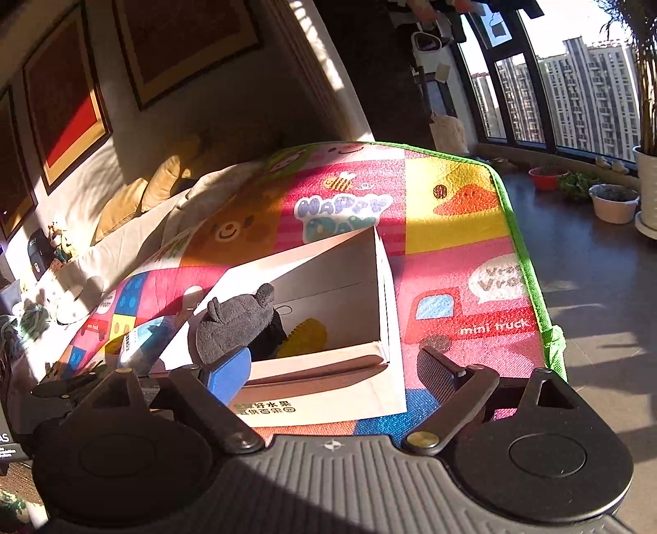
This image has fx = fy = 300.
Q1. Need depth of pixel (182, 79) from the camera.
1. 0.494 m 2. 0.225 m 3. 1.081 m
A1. 3.

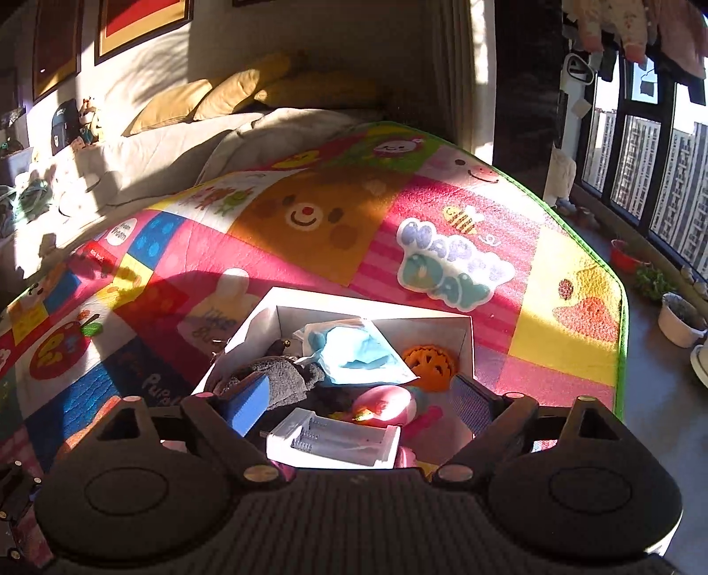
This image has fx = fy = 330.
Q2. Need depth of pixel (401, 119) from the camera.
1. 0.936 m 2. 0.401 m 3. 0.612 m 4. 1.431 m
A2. 1.

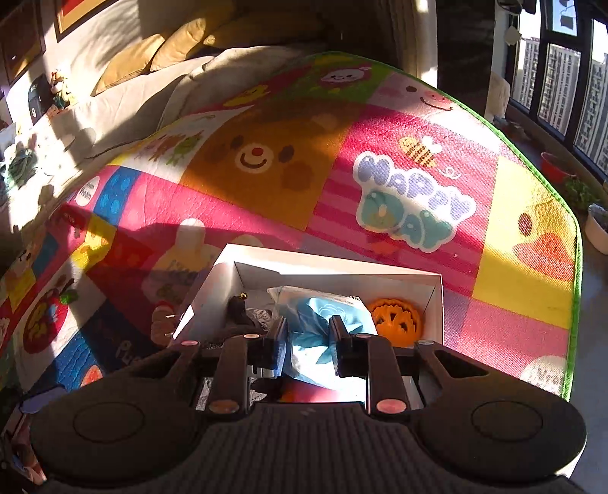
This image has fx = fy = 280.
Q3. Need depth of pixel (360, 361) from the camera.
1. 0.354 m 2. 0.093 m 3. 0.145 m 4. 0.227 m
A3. 2.

